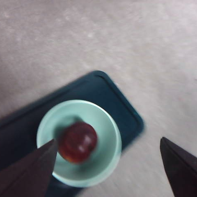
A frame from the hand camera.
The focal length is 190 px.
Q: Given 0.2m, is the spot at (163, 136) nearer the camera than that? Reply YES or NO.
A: NO.
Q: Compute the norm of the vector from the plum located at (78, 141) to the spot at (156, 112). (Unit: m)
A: Roughly 0.206m.
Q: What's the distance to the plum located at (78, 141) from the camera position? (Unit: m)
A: Roughly 0.289m.
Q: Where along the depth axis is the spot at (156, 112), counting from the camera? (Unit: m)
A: Roughly 0.412m.
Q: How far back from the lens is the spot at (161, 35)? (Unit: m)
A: Roughly 0.528m.
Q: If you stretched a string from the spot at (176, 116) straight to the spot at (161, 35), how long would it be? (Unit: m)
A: Roughly 0.246m.
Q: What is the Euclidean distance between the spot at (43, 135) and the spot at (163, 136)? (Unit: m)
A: Roughly 0.249m.
